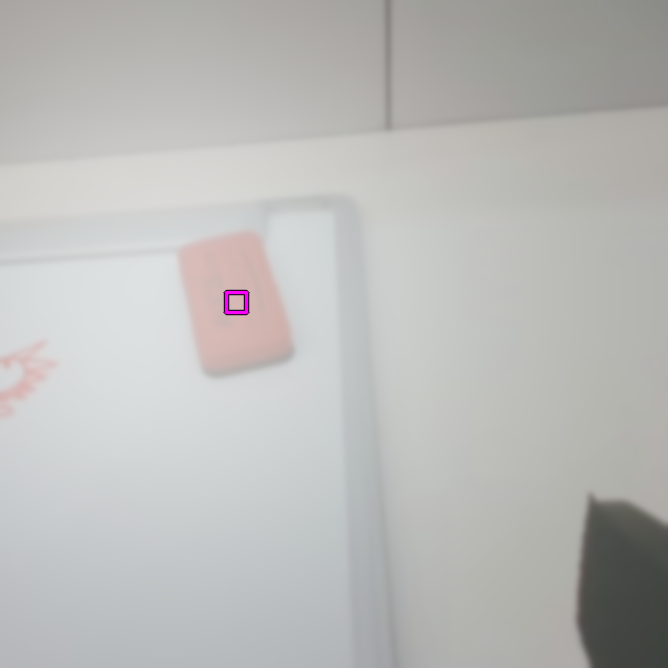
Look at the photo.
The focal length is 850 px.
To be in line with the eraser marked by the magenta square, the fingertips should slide 0.3 centimetres left.
